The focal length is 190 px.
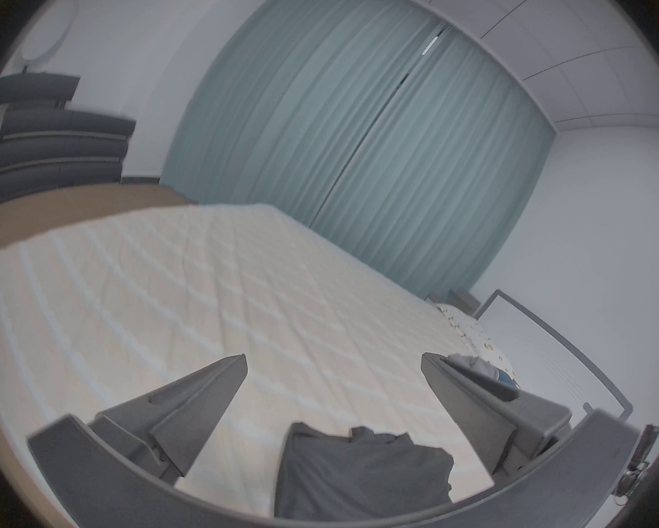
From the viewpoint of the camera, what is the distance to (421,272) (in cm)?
165.3

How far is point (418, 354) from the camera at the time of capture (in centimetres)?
58.7

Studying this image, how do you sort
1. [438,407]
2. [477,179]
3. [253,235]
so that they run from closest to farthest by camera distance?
[438,407]
[253,235]
[477,179]

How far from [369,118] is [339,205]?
0.74 m

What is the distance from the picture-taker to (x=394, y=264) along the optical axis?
5.358ft

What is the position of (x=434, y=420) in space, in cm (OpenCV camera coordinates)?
(25.0, 37.2, 33.6)

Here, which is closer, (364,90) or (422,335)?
(422,335)

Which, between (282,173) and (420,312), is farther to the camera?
(282,173)

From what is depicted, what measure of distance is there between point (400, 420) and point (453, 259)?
1694mm

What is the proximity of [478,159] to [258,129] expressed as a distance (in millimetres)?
1898

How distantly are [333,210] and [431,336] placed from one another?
44.98 inches

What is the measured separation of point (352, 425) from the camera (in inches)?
10.02

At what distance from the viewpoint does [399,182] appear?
1407 millimetres

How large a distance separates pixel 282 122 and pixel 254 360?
1644 mm

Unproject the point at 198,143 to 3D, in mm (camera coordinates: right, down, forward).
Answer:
(-1176, -1087, 1328)

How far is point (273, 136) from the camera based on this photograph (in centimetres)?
131.7

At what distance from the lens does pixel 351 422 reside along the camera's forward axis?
259mm

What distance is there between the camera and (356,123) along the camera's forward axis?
1269mm

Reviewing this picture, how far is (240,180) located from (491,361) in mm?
2177

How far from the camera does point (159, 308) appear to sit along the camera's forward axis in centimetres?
23.8

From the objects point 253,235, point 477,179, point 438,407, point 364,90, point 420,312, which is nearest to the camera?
point 438,407

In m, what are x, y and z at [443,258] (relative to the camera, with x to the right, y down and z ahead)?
(1.058, -0.050, 1.598)

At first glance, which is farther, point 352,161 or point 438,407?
point 352,161
